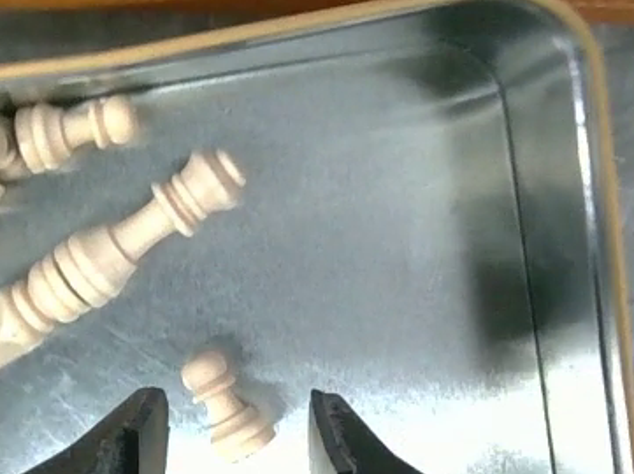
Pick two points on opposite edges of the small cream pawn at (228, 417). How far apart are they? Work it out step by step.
Physical size ≈ 2.8 cm
Opposite edges: (191, 360), (252, 452)
Size in the image = √((252 - 191)² + (452 - 360)²) = 110 px
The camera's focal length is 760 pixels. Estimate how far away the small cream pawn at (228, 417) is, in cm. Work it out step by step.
Distance = focal length · physical size / size in the image = 760 · 2.8 / 110 = 19.3 cm
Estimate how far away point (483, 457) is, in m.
0.209
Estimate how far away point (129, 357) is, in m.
0.201
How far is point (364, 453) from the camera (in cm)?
10.7
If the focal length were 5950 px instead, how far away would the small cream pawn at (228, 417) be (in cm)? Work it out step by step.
Distance = focal length · physical size / size in the image = 5950 · 2.8 / 110 = 151.5 cm
